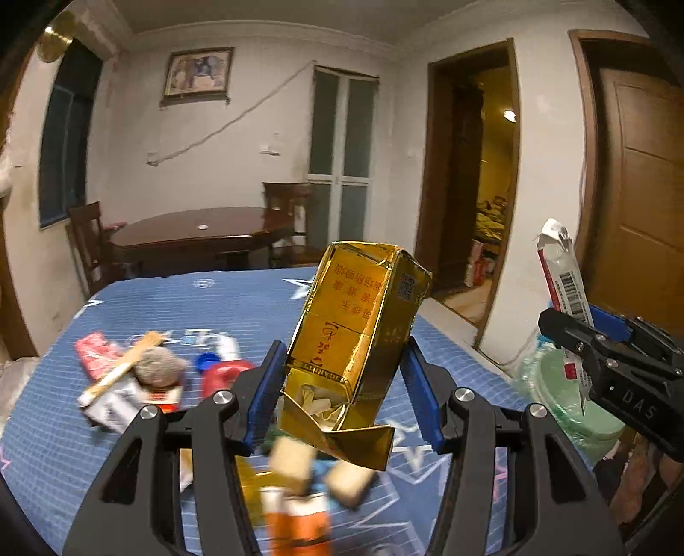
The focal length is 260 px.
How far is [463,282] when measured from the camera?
106.10 inches

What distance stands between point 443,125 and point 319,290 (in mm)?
2312

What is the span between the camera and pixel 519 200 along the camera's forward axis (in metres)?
1.190

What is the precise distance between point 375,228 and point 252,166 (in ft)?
4.383

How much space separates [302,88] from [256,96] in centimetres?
41.9

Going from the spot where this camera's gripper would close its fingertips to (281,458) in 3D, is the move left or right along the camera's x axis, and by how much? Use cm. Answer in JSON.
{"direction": "left", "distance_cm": 4.9}

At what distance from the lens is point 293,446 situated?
17.7cm

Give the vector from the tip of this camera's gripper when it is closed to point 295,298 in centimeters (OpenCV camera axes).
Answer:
(-9.8, -0.4, 39.1)

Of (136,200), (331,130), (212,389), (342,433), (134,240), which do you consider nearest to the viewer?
(342,433)

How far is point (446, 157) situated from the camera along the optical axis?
193.4 cm

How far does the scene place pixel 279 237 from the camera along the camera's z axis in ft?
4.141

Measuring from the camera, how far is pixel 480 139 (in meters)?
2.104

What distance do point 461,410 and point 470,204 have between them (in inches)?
106.49

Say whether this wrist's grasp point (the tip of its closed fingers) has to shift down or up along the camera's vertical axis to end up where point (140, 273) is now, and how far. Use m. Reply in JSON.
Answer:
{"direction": "up", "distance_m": 0.080}

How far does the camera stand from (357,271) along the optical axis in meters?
0.115

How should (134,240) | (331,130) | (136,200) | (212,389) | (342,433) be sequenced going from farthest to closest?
1. (331,130)
2. (136,200)
3. (134,240)
4. (212,389)
5. (342,433)

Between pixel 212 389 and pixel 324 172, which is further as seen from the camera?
pixel 324 172

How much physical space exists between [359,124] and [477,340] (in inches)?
84.16

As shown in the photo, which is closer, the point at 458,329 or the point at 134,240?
the point at 134,240

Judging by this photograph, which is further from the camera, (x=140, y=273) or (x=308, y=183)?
(x=308, y=183)

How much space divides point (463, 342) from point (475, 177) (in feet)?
5.403

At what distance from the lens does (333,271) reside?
0.385 ft

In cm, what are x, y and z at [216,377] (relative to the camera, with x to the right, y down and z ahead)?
(-12.4, 9.1, 22.2)

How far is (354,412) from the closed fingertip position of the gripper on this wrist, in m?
0.035

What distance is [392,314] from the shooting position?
108 mm

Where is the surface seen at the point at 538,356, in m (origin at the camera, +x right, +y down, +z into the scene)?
(0.371, 0.139, 0.388)

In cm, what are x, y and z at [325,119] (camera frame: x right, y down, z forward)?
(-16.7, -149.4, 206.5)
